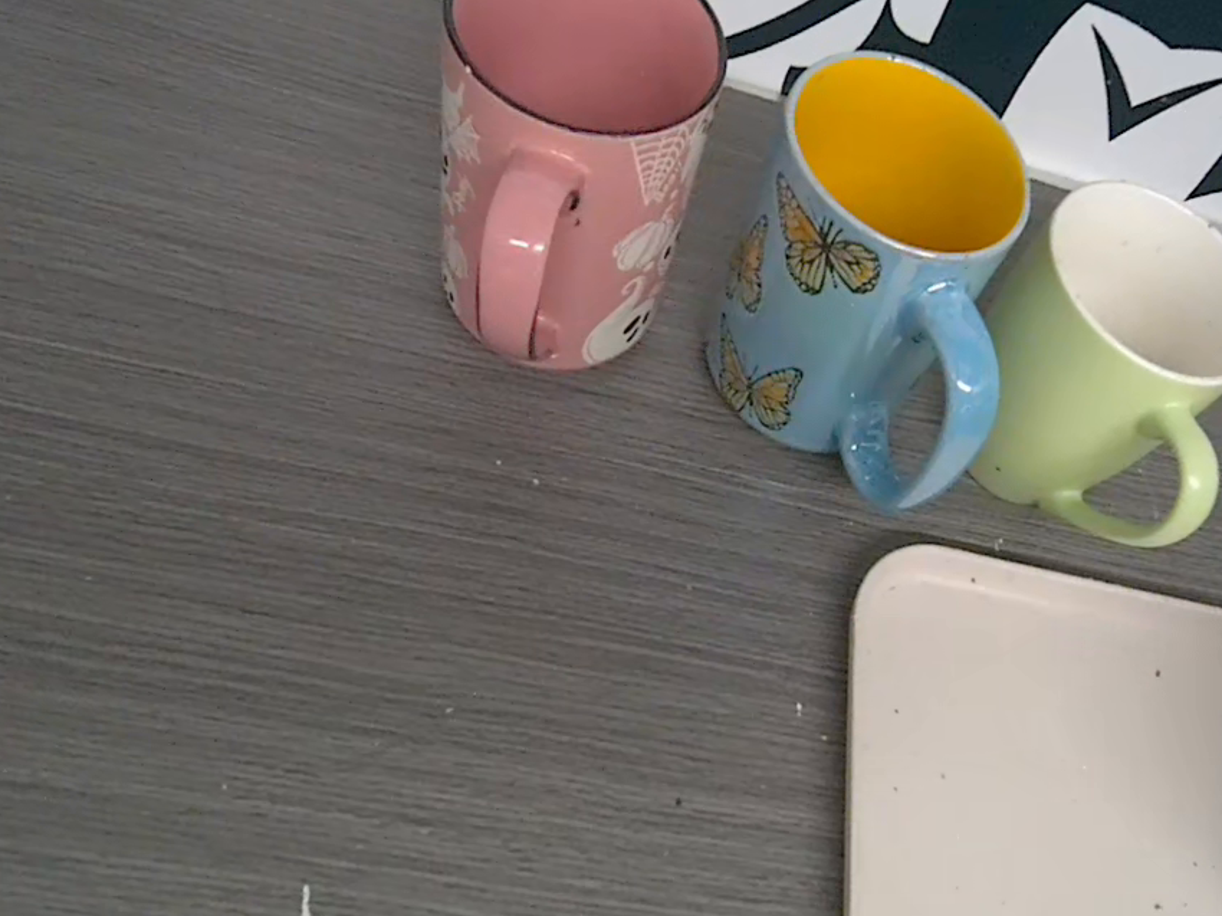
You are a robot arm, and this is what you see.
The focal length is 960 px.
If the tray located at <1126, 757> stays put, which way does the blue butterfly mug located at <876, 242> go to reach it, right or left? right
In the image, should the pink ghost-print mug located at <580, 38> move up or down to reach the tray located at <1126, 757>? down
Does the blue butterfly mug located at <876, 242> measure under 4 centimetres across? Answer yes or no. no
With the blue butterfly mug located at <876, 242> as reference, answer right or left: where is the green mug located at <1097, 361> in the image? right
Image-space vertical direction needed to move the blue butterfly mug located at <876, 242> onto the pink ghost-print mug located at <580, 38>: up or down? up
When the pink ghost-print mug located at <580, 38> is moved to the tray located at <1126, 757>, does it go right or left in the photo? right
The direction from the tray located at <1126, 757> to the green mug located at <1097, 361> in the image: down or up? up
